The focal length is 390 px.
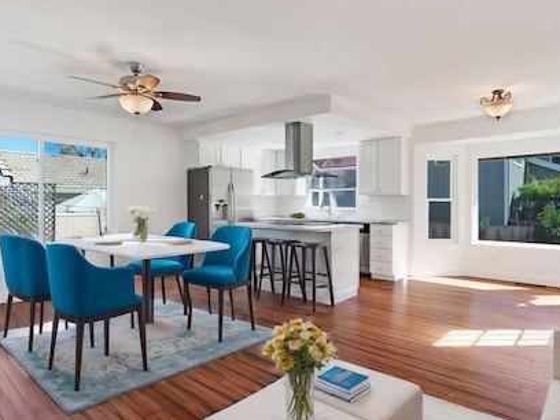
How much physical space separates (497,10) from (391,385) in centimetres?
248

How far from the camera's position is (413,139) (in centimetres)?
639

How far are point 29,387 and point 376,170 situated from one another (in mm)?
5339

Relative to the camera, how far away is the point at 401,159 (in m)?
6.22

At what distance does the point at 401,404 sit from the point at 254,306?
3002 mm

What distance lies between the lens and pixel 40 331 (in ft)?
11.6

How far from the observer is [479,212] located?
647cm

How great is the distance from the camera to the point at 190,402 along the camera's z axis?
8.00ft

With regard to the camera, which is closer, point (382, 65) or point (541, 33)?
point (541, 33)

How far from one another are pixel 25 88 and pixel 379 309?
4732 mm

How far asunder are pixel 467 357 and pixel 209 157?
16.6 feet

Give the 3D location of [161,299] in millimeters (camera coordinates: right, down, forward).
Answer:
(-1459, 1115, 4919)

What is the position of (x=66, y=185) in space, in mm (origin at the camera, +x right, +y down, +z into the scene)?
(-2950, -331, 5577)

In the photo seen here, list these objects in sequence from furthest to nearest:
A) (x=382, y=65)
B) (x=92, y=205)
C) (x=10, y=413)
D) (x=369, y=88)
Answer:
(x=92, y=205)
(x=369, y=88)
(x=382, y=65)
(x=10, y=413)

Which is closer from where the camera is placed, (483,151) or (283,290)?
(283,290)

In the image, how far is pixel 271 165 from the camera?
7930 mm

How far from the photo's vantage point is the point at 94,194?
584cm

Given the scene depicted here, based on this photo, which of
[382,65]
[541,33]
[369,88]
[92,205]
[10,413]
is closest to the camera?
[10,413]

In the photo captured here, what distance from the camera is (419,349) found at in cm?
323

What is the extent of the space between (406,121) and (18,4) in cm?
505

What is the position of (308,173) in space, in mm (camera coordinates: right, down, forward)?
(403, -505, 5470)

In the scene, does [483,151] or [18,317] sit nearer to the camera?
[18,317]

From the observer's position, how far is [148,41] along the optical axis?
10.6 ft
